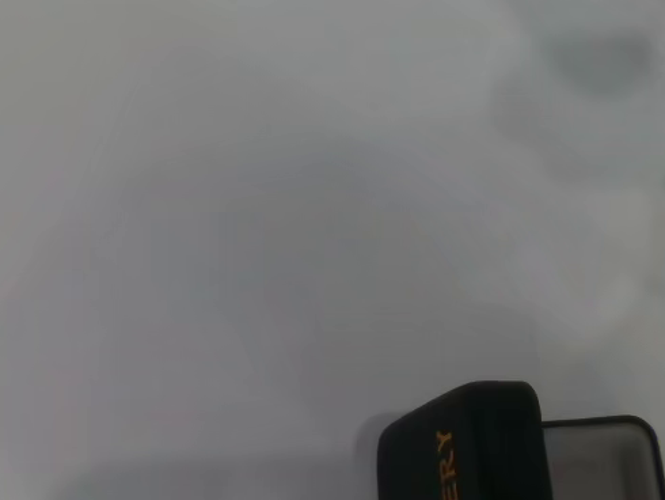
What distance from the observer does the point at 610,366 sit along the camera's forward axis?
1.517 feet

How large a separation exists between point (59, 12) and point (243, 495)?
32.1 cm

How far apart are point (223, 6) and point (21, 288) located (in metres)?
0.217

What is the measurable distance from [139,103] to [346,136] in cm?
12.8

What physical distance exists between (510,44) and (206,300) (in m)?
0.249

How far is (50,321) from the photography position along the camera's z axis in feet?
1.507

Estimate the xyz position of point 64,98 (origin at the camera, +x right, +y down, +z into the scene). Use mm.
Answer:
(-164, -92, 508)

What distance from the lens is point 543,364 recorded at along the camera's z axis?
46.1 cm

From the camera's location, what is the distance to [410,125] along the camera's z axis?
0.507 m

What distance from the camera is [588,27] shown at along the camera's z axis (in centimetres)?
53.3

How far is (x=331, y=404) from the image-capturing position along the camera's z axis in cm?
44.8

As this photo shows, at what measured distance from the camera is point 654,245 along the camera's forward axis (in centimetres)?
48.7

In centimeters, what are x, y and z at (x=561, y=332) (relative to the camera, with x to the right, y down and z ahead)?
(12.8, 4.6, 46.8)

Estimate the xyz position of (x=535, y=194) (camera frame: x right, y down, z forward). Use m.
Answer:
(0.120, -0.032, 0.495)

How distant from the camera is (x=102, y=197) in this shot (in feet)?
1.593

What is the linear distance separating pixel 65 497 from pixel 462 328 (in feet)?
0.761

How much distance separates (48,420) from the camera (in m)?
0.441

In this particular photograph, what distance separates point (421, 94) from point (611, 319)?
17.5 cm
